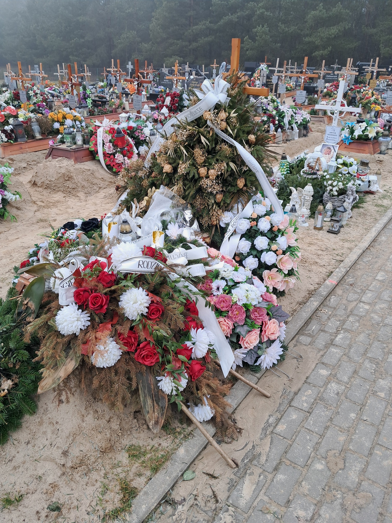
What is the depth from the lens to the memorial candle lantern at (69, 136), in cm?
676.0
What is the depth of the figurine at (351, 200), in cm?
436.1
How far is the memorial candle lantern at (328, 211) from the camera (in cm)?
438.1
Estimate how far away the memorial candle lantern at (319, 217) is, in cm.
413.5
